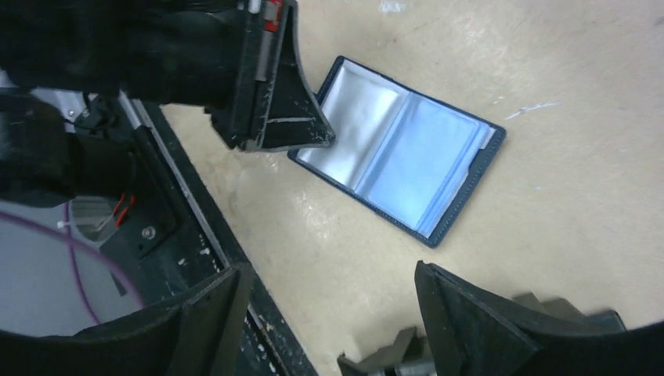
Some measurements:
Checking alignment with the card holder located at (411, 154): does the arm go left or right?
right
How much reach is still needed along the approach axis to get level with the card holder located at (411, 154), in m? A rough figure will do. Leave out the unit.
0.14
